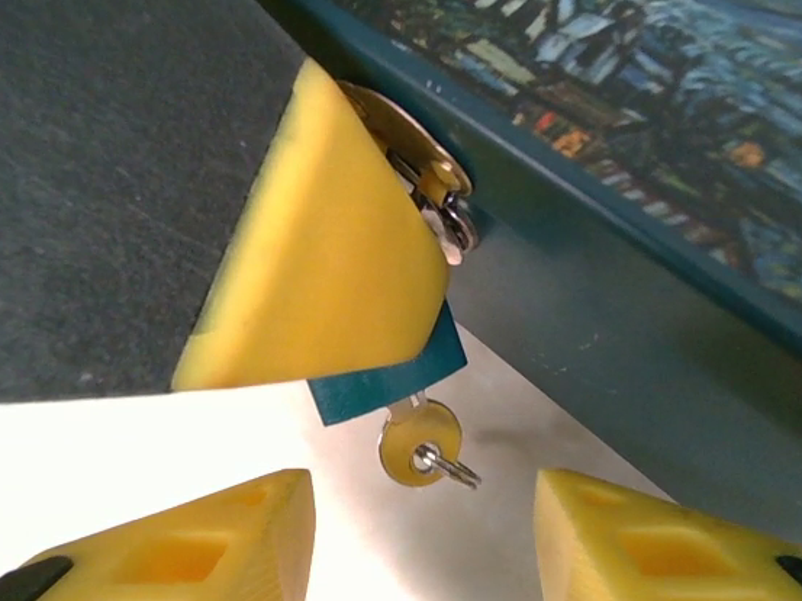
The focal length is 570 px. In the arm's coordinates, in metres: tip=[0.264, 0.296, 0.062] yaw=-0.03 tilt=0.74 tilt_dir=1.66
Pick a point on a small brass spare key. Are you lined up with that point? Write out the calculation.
Small brass spare key: pixel (424, 444)
Going straight down, the gripper lands at: (424, 497)
Offset right in the image ~ 0.000 m
Offset up in the image ~ 0.008 m
Image right, in the arm's axes = (cos(yaw), sin(yaw)) = (cos(-0.03), sin(-0.03)) = (1.000, -0.030)
Image up, in the arm's axes = (-sin(yaw), cos(yaw)) = (0.030, 1.000)
Move = offset right * image right + offset up * image up = 0.000 * (1.000, -0.030) + 0.008 * (0.030, 1.000) = (0.000, 0.008) m
Target = tip + move = (0.264, 0.296) + (0.000, 0.008) = (0.264, 0.304) m
Length of the move = sqrt(0.000**2 + 0.008**2) = 0.008 m
Lined up (within 0.02 m)? 0.008 < 0.02, so yes
